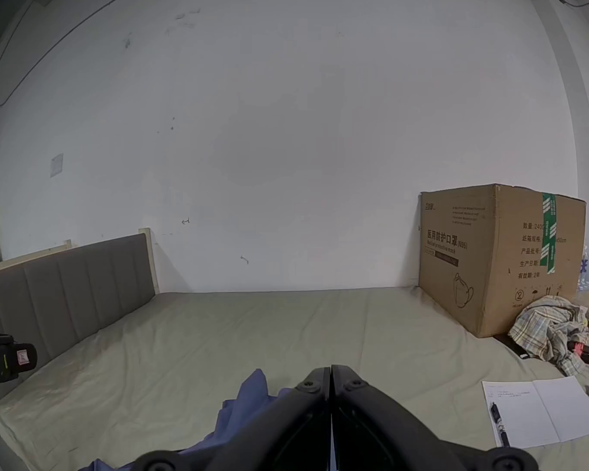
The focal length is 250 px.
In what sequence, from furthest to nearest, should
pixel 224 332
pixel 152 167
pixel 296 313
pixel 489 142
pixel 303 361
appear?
pixel 152 167 → pixel 489 142 → pixel 296 313 → pixel 224 332 → pixel 303 361

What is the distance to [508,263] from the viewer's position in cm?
55.3

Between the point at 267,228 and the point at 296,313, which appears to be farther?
the point at 267,228

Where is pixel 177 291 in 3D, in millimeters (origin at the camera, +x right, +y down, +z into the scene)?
(-710, 316, 1364)

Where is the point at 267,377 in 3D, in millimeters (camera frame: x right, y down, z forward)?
(-80, 352, 549)

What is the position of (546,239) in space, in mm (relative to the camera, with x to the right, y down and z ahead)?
(823, -16, 518)

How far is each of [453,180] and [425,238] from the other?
36.4 cm

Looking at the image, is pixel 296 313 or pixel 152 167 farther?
pixel 152 167

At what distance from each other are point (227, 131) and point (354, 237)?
875 millimetres

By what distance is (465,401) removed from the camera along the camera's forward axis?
0.354 meters

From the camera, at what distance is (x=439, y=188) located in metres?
1.118

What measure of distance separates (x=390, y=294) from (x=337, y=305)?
0.281 metres

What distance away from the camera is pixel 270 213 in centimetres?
124.9

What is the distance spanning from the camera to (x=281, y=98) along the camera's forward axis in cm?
117.5

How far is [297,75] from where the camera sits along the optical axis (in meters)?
1.147

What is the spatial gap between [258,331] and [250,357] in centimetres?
16.4

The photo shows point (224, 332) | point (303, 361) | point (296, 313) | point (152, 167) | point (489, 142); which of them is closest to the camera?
point (303, 361)

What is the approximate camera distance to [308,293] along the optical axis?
46.58 inches

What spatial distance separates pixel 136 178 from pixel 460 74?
199.2 centimetres

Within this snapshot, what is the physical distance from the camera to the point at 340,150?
3.840ft

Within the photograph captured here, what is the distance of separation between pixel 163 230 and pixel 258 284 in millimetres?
650

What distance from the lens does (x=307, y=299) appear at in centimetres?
109.9
